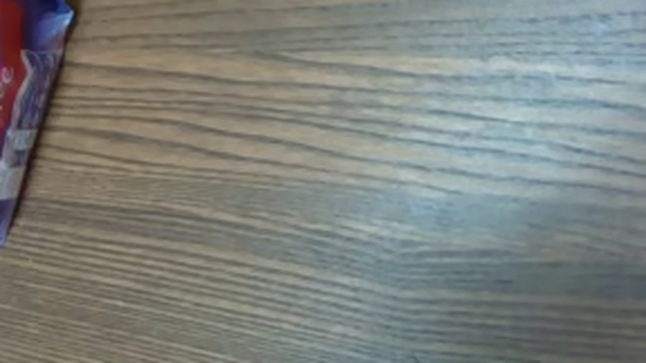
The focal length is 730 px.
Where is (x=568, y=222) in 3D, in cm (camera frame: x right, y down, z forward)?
(8.9, 1.5, 27.8)

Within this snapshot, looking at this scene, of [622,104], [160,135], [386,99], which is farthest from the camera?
[160,135]

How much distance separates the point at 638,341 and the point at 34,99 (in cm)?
26.6

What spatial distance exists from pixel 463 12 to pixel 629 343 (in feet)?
0.45

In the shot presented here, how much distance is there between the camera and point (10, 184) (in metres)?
0.33

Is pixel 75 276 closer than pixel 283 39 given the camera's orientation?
No

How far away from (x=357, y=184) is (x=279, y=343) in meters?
0.07

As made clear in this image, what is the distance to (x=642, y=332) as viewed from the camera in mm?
272

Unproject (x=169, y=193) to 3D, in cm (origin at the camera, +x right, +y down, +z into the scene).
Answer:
(-6.9, 0.5, 32.2)

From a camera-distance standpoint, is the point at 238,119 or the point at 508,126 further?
the point at 238,119

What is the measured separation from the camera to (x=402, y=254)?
294mm

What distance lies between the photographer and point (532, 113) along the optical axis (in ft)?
0.92

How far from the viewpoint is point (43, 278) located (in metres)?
0.34

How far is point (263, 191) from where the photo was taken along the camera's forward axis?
31.0 centimetres

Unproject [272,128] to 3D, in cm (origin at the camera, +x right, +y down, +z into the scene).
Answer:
(-2.2, -2.3, 30.9)

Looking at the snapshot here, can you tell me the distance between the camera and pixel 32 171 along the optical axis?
342 millimetres

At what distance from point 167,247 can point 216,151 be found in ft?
0.16

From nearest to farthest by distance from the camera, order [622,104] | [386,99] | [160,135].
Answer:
1. [622,104]
2. [386,99]
3. [160,135]

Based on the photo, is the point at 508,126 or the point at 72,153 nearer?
the point at 508,126

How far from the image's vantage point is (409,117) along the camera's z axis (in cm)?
29.3

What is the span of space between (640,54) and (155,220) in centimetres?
20.5

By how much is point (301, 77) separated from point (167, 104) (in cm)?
6.4

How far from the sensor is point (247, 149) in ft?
1.02
